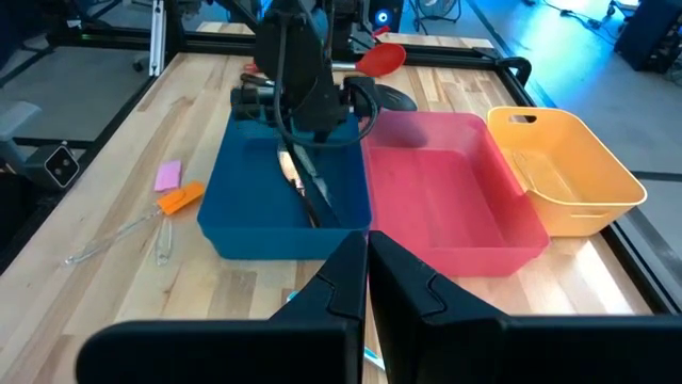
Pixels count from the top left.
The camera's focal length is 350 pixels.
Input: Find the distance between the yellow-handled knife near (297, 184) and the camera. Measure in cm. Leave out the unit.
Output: 49.2
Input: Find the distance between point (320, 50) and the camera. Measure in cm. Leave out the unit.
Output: 32.3
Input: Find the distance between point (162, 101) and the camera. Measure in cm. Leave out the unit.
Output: 62.3
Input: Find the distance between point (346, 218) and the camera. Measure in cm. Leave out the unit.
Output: 46.2
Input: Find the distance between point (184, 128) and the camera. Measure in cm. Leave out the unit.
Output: 57.6
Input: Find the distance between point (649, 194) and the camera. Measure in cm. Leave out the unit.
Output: 185.8
